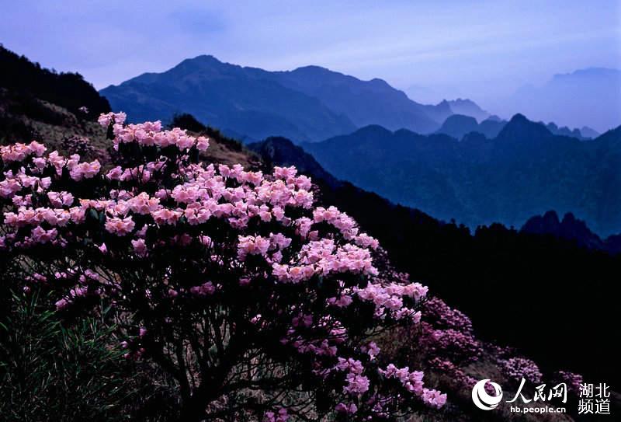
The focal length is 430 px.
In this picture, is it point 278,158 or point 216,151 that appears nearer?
point 216,151

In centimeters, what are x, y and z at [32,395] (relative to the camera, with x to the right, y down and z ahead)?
(-172, 114, 265)

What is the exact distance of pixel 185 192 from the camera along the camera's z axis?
3.29 metres

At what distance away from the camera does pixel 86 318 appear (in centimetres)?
354

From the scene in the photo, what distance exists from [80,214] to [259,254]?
131cm

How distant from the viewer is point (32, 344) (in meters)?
2.91

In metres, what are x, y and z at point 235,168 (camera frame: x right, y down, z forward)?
(-0.74, -0.42, 4.26)

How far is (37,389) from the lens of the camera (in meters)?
2.64

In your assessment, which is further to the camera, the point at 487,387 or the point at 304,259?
the point at 487,387

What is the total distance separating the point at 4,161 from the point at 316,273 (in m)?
3.12

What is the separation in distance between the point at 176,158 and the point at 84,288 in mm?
1371

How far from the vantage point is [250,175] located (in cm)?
417

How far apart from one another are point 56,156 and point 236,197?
178cm

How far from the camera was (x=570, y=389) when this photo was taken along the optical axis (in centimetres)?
1499

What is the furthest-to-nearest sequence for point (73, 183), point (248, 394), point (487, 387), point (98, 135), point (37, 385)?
point (98, 135) → point (487, 387) → point (248, 394) → point (73, 183) → point (37, 385)

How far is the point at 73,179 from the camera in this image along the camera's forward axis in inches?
144

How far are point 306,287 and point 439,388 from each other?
7.24m

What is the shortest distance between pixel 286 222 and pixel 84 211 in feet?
4.96

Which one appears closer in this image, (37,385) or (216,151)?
(37,385)

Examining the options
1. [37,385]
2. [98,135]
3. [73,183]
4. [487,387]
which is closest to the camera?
[37,385]

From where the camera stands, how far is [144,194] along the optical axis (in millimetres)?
3092

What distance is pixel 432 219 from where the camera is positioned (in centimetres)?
3791

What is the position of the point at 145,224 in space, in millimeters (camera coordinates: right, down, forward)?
(-1200, 102, 3123)
